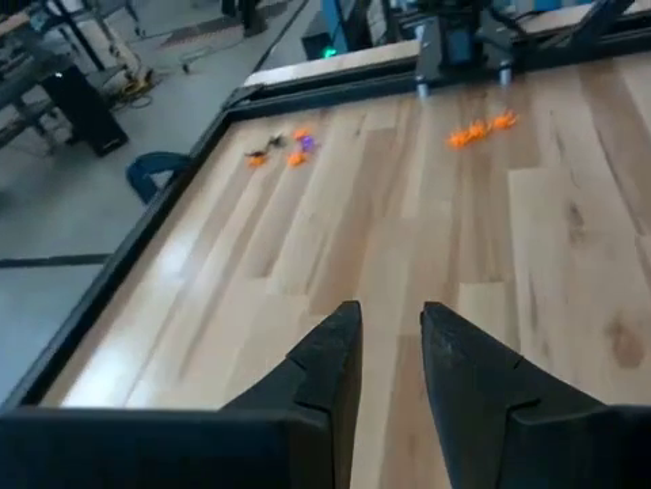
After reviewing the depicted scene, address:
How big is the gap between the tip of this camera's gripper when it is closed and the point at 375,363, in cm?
22.8

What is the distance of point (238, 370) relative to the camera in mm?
362

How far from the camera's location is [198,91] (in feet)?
11.890

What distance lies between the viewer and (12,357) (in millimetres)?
1945

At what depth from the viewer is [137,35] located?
5298 mm

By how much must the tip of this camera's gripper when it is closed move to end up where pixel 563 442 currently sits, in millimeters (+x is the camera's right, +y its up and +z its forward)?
(8, -1, -63)

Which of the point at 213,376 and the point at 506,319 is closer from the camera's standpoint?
the point at 506,319

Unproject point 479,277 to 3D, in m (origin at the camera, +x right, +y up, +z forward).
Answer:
(0.125, -0.027, 0.349)

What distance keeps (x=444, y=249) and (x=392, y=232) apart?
5.6 cm

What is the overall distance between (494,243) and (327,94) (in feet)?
1.259

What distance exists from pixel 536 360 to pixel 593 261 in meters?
0.099

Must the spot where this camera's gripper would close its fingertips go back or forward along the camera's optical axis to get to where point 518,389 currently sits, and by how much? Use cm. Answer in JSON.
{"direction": "back", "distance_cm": 4.6}

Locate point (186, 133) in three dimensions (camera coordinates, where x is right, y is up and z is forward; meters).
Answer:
(-0.953, 0.763, 3.103)

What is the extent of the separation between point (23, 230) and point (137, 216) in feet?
2.895

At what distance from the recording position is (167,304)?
0.449 meters

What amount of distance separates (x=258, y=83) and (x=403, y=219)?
44.6cm

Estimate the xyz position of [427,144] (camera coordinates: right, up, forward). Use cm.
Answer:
(12.0, 11.6, 50.5)

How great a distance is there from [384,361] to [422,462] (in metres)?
0.076

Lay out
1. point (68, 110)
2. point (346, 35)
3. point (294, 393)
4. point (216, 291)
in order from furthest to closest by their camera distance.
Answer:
point (68, 110)
point (346, 35)
point (216, 291)
point (294, 393)

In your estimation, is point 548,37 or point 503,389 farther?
point 548,37

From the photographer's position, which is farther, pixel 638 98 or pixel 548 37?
pixel 548 37

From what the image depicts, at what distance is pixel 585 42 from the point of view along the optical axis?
51.4 centimetres

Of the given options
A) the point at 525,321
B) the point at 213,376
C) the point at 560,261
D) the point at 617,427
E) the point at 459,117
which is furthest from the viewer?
the point at 459,117

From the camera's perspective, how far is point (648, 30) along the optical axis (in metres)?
0.497

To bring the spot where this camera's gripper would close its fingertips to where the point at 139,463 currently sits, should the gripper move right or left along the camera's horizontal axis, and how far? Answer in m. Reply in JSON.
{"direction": "left", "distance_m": 0.033}

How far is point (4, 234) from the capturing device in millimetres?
2848

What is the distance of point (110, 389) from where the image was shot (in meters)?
0.393
